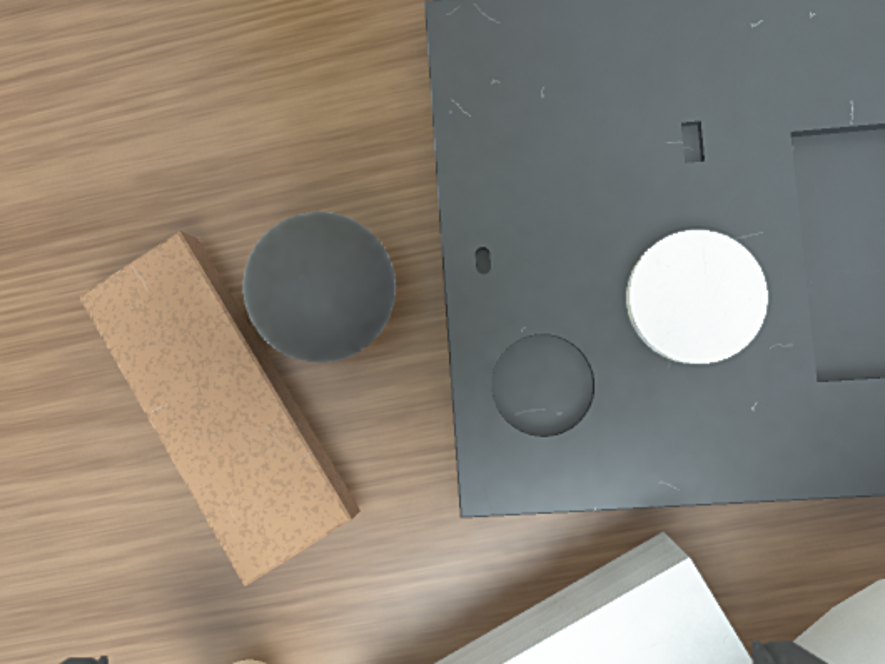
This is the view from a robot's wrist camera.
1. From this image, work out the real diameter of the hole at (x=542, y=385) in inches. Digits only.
1.1
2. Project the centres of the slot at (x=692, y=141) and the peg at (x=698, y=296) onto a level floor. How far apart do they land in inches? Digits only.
1.7
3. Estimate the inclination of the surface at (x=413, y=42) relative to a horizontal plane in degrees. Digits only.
0
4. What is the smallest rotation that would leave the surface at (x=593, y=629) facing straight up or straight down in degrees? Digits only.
0
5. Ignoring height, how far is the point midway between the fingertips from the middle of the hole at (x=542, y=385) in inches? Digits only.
2.0
